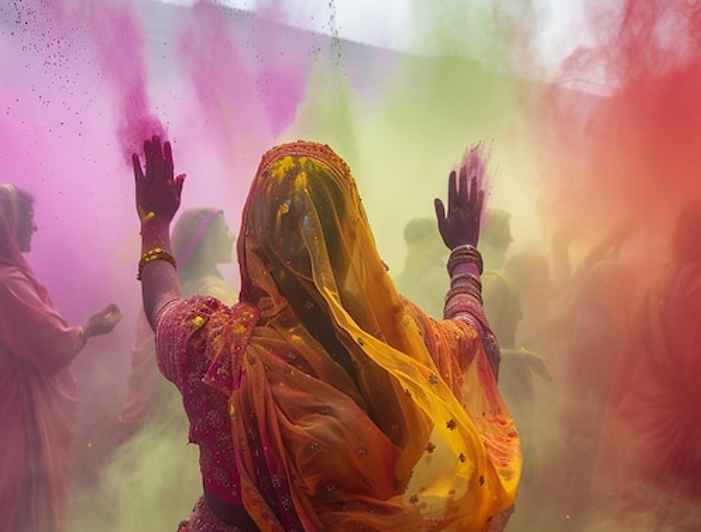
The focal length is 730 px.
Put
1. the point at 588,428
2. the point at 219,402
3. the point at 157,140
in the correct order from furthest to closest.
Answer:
the point at 588,428 → the point at 157,140 → the point at 219,402

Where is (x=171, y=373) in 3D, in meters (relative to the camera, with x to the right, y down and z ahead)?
(-0.35, 0.21, 1.40)

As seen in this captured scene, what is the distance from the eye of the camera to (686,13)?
265 cm

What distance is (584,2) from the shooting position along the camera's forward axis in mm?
2777

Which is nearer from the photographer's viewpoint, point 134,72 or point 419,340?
point 419,340

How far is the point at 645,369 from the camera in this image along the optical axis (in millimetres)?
2842

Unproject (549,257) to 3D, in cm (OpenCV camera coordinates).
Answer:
(84, -4, 311)

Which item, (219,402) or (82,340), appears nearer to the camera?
(219,402)

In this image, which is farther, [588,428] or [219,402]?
[588,428]

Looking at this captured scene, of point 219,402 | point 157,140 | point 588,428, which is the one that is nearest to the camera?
point 219,402

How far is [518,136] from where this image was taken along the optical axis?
2969mm

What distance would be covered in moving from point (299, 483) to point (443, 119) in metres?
2.16

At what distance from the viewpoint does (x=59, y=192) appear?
8.62 feet

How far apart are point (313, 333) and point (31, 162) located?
169cm

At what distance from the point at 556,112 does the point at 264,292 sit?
6.27ft

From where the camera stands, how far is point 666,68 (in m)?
2.71

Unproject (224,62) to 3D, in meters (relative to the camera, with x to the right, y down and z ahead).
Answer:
(-0.47, -0.77, 2.75)

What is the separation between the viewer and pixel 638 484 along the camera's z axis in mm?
2816

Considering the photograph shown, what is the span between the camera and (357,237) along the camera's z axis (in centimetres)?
137

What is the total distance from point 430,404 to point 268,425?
29 centimetres

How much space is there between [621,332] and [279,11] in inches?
72.0

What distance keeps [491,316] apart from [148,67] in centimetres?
170

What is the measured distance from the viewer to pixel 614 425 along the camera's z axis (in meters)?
2.89
